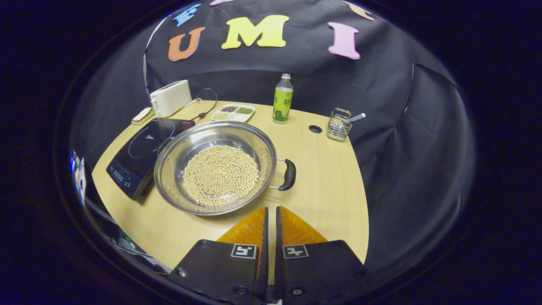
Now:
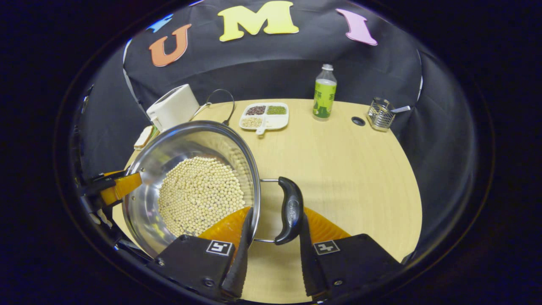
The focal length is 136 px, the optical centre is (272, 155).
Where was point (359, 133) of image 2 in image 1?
[313, 139]
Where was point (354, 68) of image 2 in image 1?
[331, 83]
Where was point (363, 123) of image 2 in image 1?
[320, 131]
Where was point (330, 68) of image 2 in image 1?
[288, 77]
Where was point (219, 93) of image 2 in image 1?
[207, 92]
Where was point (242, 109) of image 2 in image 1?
[220, 106]
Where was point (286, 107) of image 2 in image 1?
[253, 109]
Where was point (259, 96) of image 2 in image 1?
[240, 100]
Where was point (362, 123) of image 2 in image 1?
[319, 131]
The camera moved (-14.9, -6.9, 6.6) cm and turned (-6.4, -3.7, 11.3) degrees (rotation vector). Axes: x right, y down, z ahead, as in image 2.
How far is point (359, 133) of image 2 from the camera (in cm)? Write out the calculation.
In image 1: (313, 139)
Lens distortion: too large to triangulate
Depth by eye ~ 37.8 cm
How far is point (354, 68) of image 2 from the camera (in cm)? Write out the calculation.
In image 1: (331, 83)
Lens distortion: too large to triangulate
Depth by eye ~ 42.8 cm
